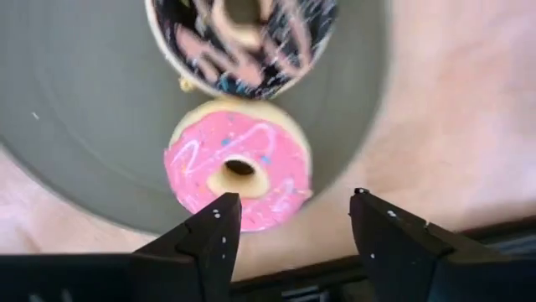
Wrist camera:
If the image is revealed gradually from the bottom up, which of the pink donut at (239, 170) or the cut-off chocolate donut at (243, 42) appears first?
the pink donut
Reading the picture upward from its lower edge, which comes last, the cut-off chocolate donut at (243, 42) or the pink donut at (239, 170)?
the cut-off chocolate donut
